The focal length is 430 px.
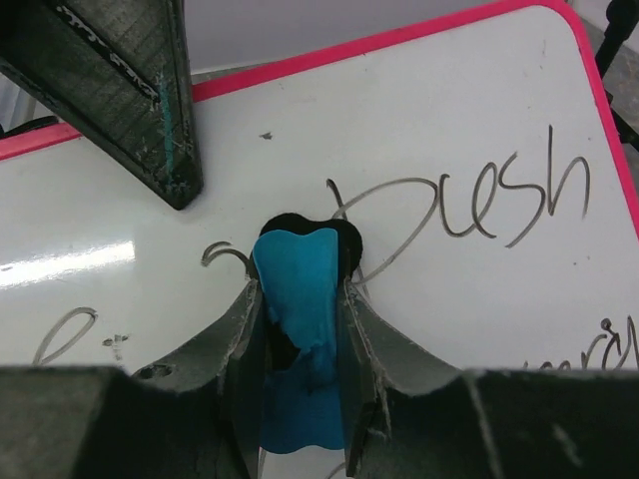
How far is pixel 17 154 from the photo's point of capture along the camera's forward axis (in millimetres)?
133

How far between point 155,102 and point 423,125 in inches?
3.90

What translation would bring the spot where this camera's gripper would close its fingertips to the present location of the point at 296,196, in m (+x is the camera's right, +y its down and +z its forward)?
(-0.002, -0.033, 0.006)

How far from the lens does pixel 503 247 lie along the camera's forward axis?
0.579ft

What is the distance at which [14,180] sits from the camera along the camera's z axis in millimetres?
132

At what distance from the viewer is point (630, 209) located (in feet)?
0.645

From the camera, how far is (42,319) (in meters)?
0.132

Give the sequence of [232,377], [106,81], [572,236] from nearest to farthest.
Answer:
[232,377], [106,81], [572,236]

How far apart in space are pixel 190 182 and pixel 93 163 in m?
0.032

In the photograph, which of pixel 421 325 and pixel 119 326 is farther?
pixel 421 325

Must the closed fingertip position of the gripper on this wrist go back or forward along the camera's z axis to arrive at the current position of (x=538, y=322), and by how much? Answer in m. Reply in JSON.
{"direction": "forward", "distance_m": 0.029}

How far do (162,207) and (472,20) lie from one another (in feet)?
0.473

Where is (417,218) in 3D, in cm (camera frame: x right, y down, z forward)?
(3.8, -0.8, 16.8)

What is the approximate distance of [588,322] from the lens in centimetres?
18.5

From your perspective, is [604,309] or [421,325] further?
[604,309]

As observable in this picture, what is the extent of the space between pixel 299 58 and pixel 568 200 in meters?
0.127

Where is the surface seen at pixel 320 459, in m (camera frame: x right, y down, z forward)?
(0.000, 0.081, 0.157)

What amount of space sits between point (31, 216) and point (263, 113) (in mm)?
83

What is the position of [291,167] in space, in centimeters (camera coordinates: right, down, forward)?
(-1.0, -2.6, 15.5)

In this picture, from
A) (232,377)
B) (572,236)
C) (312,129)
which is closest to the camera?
(232,377)

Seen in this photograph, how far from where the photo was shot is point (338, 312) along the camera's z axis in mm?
120

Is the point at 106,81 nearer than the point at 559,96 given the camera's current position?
Yes

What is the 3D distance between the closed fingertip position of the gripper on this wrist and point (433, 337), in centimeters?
5.6

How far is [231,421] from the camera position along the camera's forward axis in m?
0.069

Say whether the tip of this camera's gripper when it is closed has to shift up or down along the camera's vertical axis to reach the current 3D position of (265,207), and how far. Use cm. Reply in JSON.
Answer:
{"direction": "up", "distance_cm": 2.9}

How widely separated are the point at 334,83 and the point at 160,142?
67mm

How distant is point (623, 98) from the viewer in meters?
0.503
